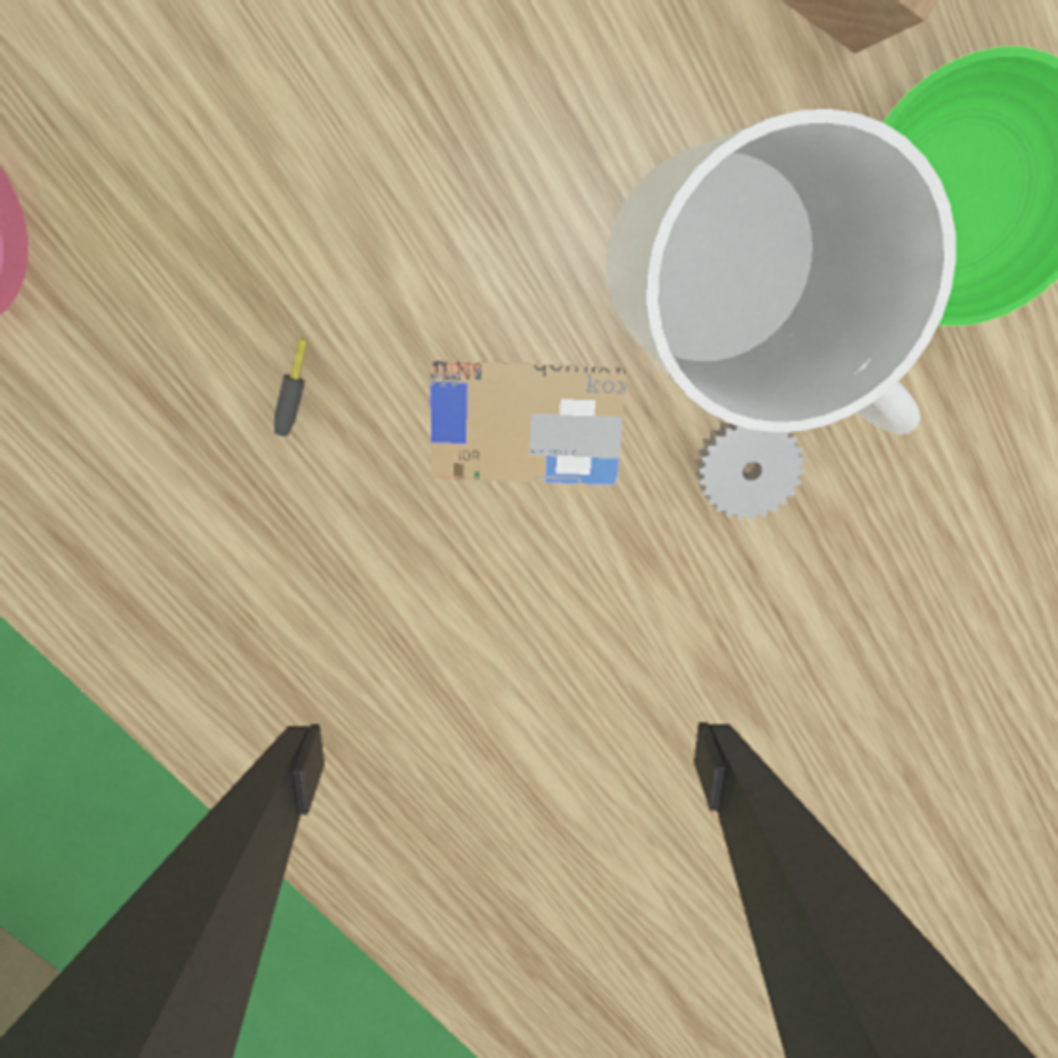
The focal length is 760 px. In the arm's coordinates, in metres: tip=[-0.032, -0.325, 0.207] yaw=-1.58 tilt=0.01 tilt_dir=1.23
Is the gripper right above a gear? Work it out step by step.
Gear: at (750, 484)
Going straight down, the gripper lands at: (513, 468)
Error right in the image: about 0.107 m
Error up in the image: about -0.003 m
Image right, in the arm's axes = (cos(yaw), sin(yaw)) = (cos(-1.58), sin(-1.58)) = (-0.009, -1.000)
Image up, in the arm's axes = (-sin(yaw), cos(yaw)) = (1.000, -0.009)
Move = error right * image right + error up * image up = 0.107 * (-0.009, -1.000) + (-0.003) * (1.000, -0.009) = (-0.004, -0.107) m
New position = tip + move = (-0.032, -0.325) + (-0.004, -0.107) = (-0.036, -0.432) m
Distance to move = sqrt((-0.004)^2 + (-0.107)^2) = 0.107 m
Lined up (within 0.02 m)? 0.107 >= 0.02, so no
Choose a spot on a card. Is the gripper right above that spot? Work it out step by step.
Card: at (526, 422)
Going straight down, the gripper lands at: (513, 468)
Error right in the image: about 0.006 m
Error up in the image: about 0.022 m
Image right, in the arm's axes = (cos(yaw), sin(yaw)) = (cos(-1.58), sin(-1.58)) = (-0.009, -1.000)
Image up, in the arm's axes = (-sin(yaw), cos(yaw)) = (1.000, -0.009)
Move = error right * image right + error up * image up = 0.006 * (-0.009, -1.000) + 0.022 * (1.000, -0.009) = (0.022, -0.006) m
New position = tip + move = (-0.032, -0.325) + (0.022, -0.006) = (-0.010, -0.331) m
Distance to move = sqrt(0.022^2 + (-0.006)^2) = 0.023 m
Lined up (within 0.02 m)? 0.023 >= 0.02, so no
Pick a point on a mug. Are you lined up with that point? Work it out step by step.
Mug: at (788, 271)
Going straight down, the gripper lands at: (513, 468)
Error right in the image: about 0.113 m
Error up in the image: about 0.088 m
Image right, in the arm's axes = (cos(yaw), sin(yaw)) = (cos(-1.58), sin(-1.58)) = (-0.009, -1.000)
Image up, in the arm's axes = (-sin(yaw), cos(yaw)) = (1.000, -0.009)
Move = error right * image right + error up * image up = 0.113 * (-0.009, -1.000) + 0.088 * (1.000, -0.009) = (0.087, -0.114) m
New position = tip + move = (-0.032, -0.325) + (0.087, -0.114) = (0.055, -0.439) m
Distance to move = sqrt(0.087^2 + (-0.114)^2) = 0.143 m
Lined up (within 0.02 m)? 0.143 >= 0.02, so no
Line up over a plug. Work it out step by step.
Plug: at (290, 393)
Going straight down, the gripper lands at: (513, 468)
Error right in the image: about -0.095 m
Error up in the image: about 0.036 m
Image right, in the arm's axes = (cos(yaw), sin(yaw)) = (cos(-1.58), sin(-1.58)) = (-0.009, -1.000)
Image up, in the arm's axes = (-sin(yaw), cos(yaw)) = (1.000, -0.009)
Move = error right * image right + error up * image up = -0.095 * (-0.009, -1.000) + 0.036 * (1.000, -0.009) = (0.037, 0.095) m
New position = tip + move = (-0.032, -0.325) + (0.037, 0.095) = (0.005, -0.230) m
Distance to move = sqrt(0.037^2 + 0.095^2) = 0.102 m
Lined up already (within 0.02 m)? 0.102 >= 0.02, so no
